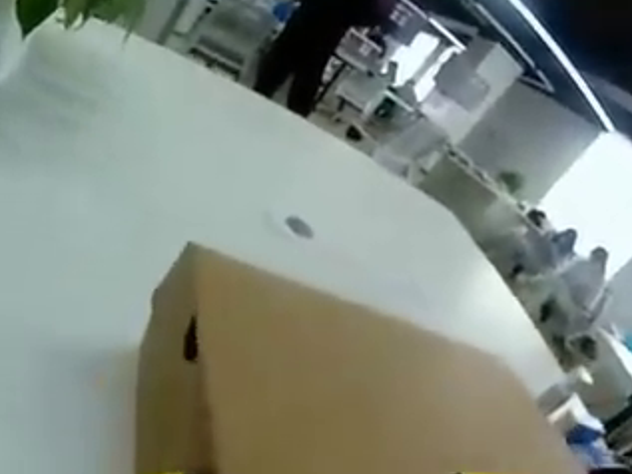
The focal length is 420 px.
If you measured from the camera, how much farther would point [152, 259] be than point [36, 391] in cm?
approx. 14.7 cm
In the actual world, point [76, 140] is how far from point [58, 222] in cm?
approx. 14.6 cm
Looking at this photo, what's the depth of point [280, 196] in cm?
approx. 58.2 cm
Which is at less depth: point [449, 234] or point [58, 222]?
point [58, 222]
